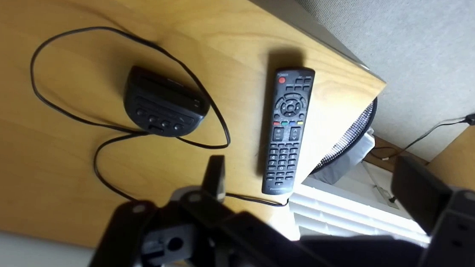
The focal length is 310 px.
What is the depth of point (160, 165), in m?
0.457
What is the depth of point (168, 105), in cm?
35.1
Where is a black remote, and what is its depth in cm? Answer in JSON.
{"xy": [288, 149], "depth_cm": 43.2}
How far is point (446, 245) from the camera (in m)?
0.082
